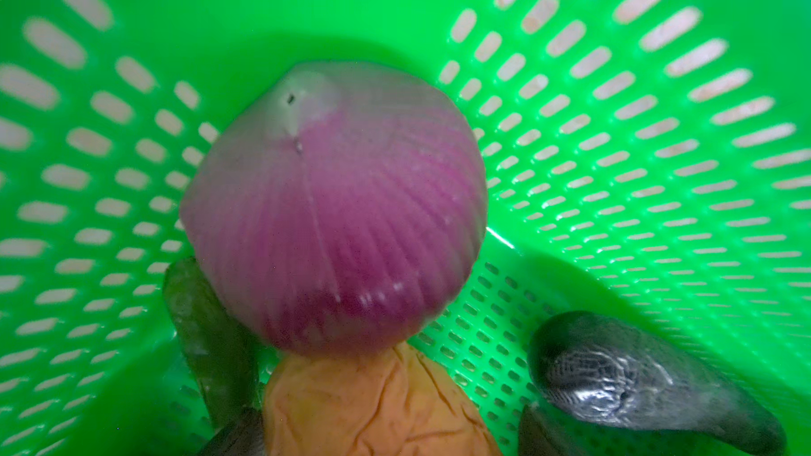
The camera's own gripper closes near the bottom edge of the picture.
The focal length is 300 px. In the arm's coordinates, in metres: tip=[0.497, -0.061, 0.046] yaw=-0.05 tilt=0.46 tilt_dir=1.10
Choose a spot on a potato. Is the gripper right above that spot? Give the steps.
Potato: at (385, 445)
Going straight down, the gripper lands at: (384, 427)
Gap right in the picture ≈ -0.005 m
Gap up in the picture ≈ 0.010 m, ignoring height (the point only appears below the landing spot because of the viewpoint)
Picture right, in the arm's axes = (cos(yaw), sin(yaw)) = (cos(-0.05), sin(-0.05)) = (0.999, -0.050)
Picture up, in the arm's axes = (-sin(yaw), cos(yaw)) = (0.050, 0.999)
Move = gap right · picture right + gap up · picture up = -0.005 · (0.999, -0.050) + 0.010 · (0.050, 0.999) = (-0.004, 0.010) m
New position = tip + move = (0.497, -0.061) + (-0.004, 0.010) = (0.493, -0.051) m
Distance to move = √((-0.004)² + 0.010²) = 0.011 m
Lined up (within 0.02 m)? 0.011 < 0.02, so yes
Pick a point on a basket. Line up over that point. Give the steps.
Basket: at (649, 185)
Going straight down, the gripper lands at: (384, 427)
Gap right in the picture ≈ 0.067 m
Gap up in the picture ≈ 0.067 m
Picture right, in the arm's axes = (cos(yaw), sin(yaw)) = (cos(-0.05), sin(-0.05)) = (0.999, -0.050)
Picture up, in the arm's axes = (-sin(yaw), cos(yaw)) = (0.050, 0.999)
Move = gap right · picture right + gap up · picture up = 0.067 · (0.999, -0.050) + 0.067 · (0.050, 0.999) = (0.070, 0.064) m
New position = tip + move = (0.497, -0.061) + (0.070, 0.064) = (0.567, 0.003) m
Distance to move = √(0.070² + 0.064²) = 0.095 m
Lined up to begin with (within 0.02 m)? 0.095 ≥ 0.02, so no
